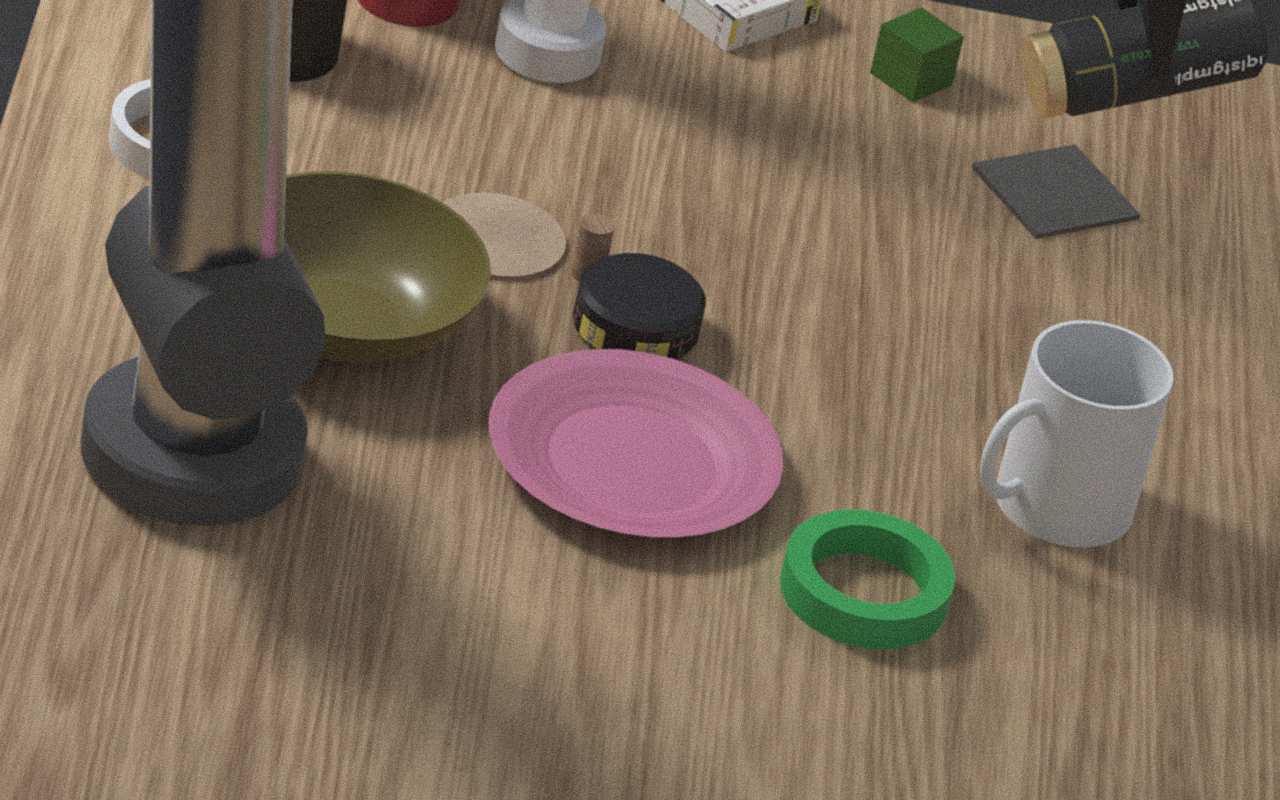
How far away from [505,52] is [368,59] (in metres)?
0.097

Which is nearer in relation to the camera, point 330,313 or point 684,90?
point 330,313

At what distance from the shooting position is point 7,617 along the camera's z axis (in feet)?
9.912

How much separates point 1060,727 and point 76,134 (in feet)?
2.655

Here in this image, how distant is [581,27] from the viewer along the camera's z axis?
3567mm

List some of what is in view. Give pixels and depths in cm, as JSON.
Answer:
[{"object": "plate", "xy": [636, 443], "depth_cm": 325.1}]

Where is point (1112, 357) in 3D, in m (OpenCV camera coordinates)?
(0.305, -0.027, 3.263)

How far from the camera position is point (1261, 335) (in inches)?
136.60

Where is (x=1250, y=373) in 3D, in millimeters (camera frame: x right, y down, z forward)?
(414, -18, 3432)

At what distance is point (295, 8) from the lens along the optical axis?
3.477m

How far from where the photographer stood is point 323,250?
3345 mm

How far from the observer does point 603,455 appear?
3.235 meters

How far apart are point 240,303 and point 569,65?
1.936 ft

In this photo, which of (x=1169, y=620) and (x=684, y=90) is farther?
(x=684, y=90)

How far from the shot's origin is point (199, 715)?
2981mm

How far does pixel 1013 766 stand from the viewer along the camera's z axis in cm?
306.8

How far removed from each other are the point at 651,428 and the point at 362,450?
7.62 inches

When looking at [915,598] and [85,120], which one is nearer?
[915,598]
